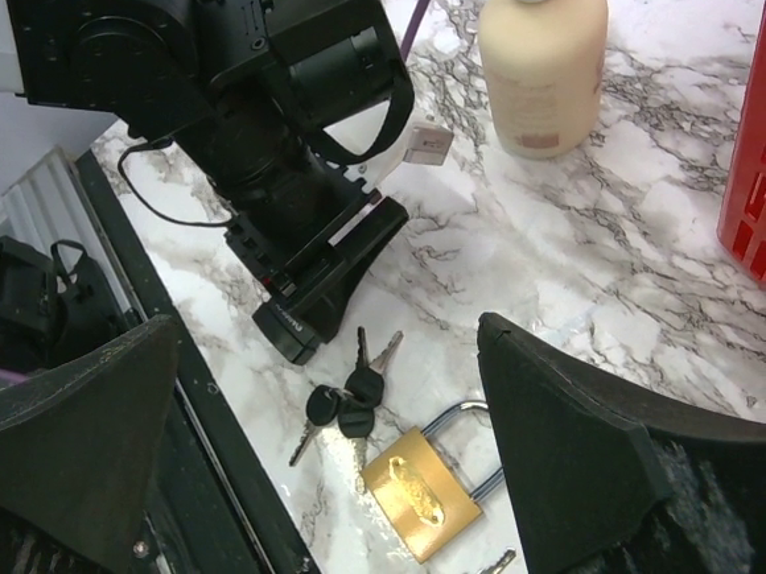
The black key at (365, 383) measures 1.1 inches across.
The cream pump bottle at (544, 20) and the brass padlock at (424, 500) sit about 11.7 inches from each other.
The z-distance from the camera to the black key at (365, 383) is 14.5 inches.
